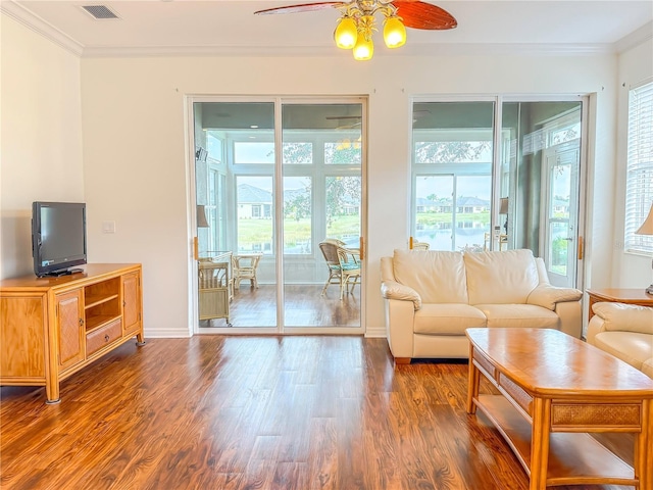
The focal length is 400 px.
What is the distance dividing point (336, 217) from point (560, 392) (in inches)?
118

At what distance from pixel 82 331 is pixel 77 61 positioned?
283cm

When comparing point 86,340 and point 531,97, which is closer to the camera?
point 86,340

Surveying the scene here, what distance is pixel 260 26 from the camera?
3.63 m

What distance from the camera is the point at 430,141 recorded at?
14.3ft

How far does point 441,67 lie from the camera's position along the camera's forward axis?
4.18 meters

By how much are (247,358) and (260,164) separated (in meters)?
2.06

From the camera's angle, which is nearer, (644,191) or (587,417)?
(587,417)

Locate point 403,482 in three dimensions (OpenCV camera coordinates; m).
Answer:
(0.38, 1.16, 1.95)

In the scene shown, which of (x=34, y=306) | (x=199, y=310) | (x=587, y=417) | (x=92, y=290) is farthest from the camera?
(x=199, y=310)

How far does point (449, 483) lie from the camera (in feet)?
6.38

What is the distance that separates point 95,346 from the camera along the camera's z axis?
3.28m

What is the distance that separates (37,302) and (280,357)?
1929 millimetres

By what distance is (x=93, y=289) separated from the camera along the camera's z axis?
368 cm

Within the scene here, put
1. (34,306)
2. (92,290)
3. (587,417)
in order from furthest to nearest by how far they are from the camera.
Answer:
(92,290) > (34,306) > (587,417)

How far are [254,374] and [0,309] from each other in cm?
185

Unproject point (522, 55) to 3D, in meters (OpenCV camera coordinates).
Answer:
(2.04, -1.97, 4.16)

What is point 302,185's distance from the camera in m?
4.41

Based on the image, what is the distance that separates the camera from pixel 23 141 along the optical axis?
3404mm

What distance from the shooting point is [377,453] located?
220 centimetres

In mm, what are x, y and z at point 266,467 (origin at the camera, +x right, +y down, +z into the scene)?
(-310, 1154, 2080)

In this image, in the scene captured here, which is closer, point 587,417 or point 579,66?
point 587,417

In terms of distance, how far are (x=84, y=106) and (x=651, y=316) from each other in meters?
5.34
